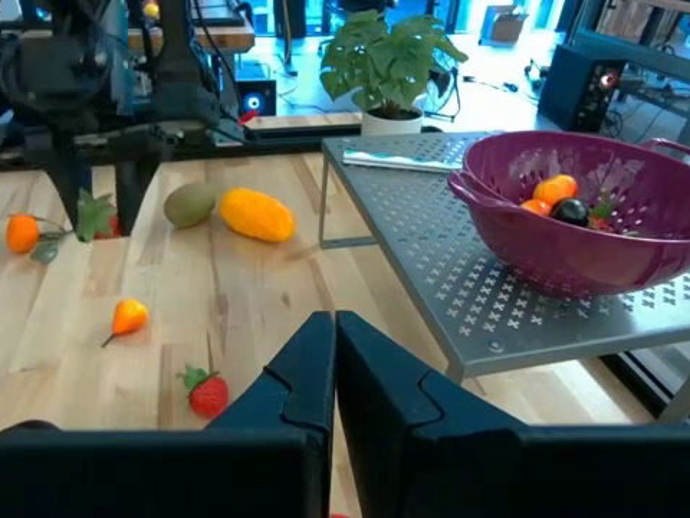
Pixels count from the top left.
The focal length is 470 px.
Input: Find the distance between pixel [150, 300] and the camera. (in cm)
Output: about 47.2 centimeters
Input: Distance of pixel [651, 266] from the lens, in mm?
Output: about 250 millimeters
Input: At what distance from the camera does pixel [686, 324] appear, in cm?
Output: about 30.1 centimeters
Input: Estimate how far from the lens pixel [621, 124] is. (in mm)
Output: about 3339 millimeters
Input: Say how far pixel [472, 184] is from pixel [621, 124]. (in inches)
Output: about 143.5 inches
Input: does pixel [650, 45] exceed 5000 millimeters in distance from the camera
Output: no
